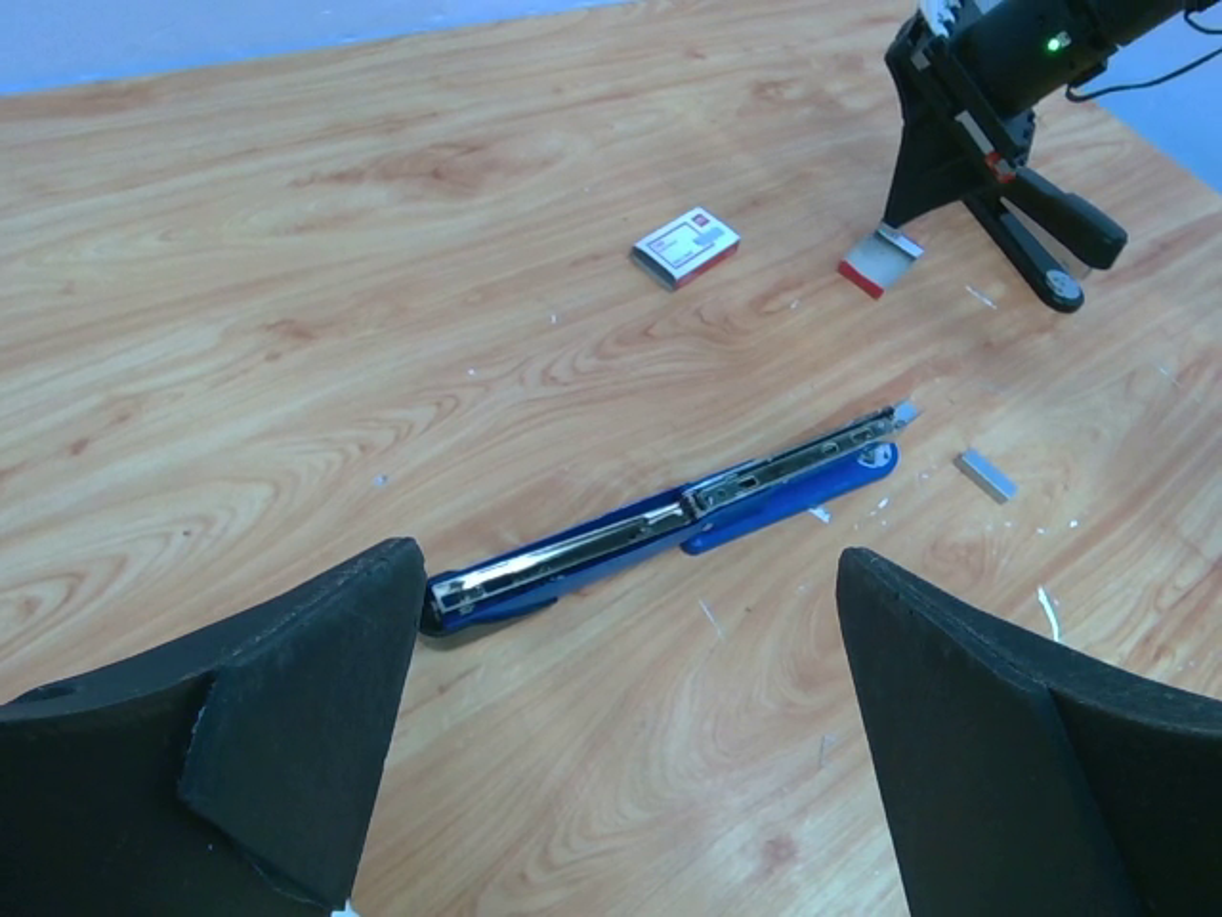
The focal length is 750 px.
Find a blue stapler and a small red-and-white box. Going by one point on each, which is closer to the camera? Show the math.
Blue stapler: at (697, 516), depth ≈ 36.6 cm
Small red-and-white box: at (694, 243), depth ≈ 49.2 cm
Depths: 36.6 < 49.2
Closer: blue stapler
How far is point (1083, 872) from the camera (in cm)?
7.3
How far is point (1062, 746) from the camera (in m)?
0.08
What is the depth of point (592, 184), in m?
0.52
